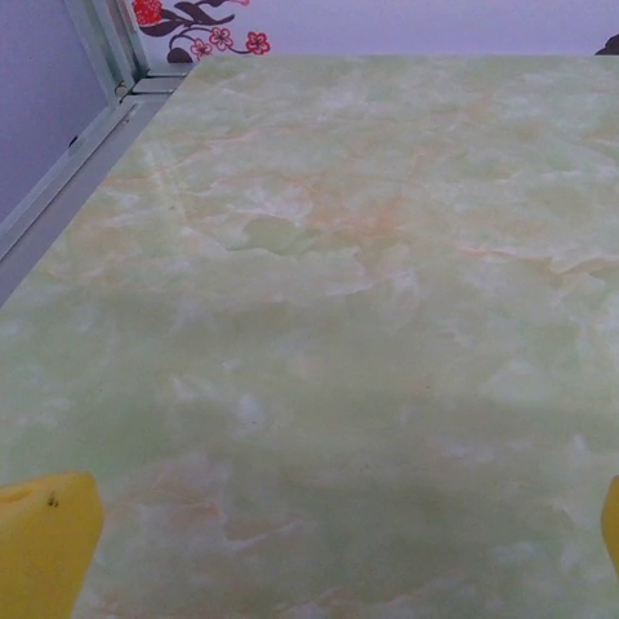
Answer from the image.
The metal rail seen at (48, 206) lies roughly 294mm from the fingertips.
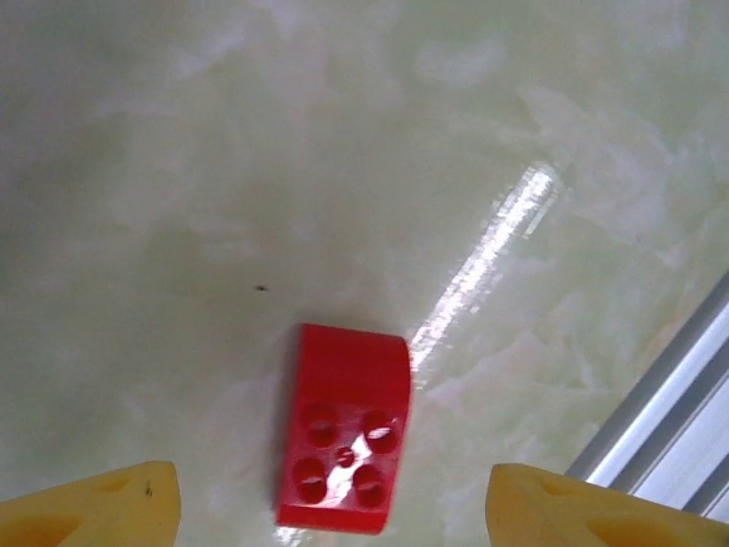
The metal rail seen at (679, 415) lies roughly 137mm from the fingertips.
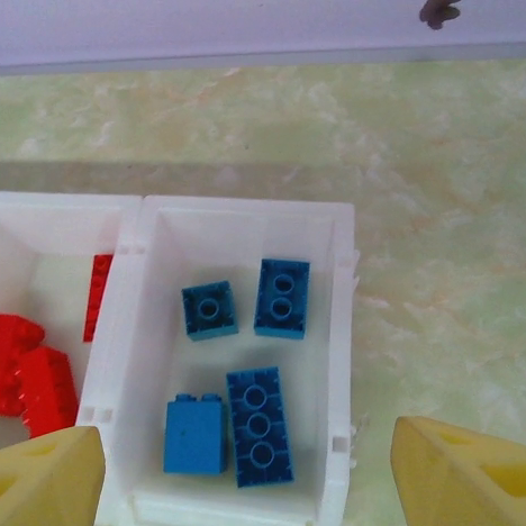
The blue container seen at (342, 338) lies roughly 131mm from the fingertips.
